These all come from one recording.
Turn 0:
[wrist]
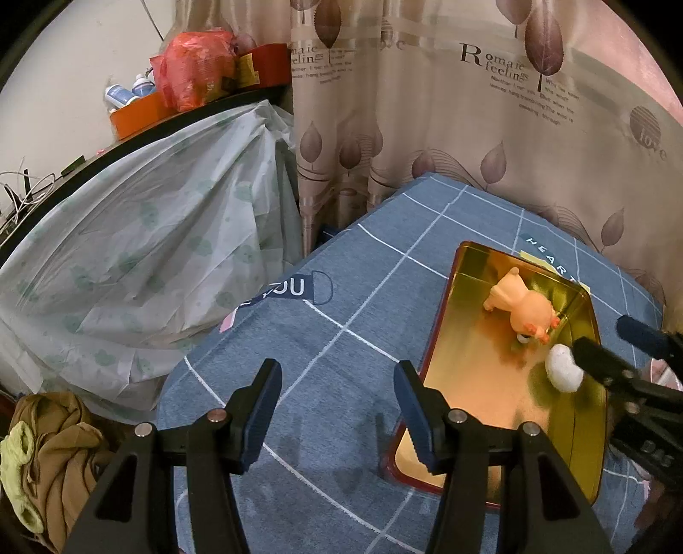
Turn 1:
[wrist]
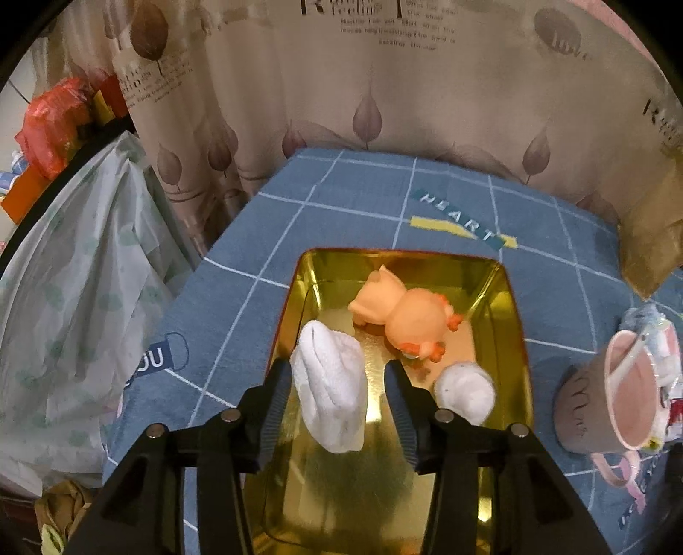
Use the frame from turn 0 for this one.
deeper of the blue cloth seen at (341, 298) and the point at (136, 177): the point at (136, 177)
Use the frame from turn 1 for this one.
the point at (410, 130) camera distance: 35.0 cm
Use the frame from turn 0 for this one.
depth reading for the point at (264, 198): 60.8 cm
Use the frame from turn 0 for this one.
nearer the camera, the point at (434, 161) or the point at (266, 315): the point at (266, 315)
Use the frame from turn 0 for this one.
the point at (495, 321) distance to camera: 23.9 cm
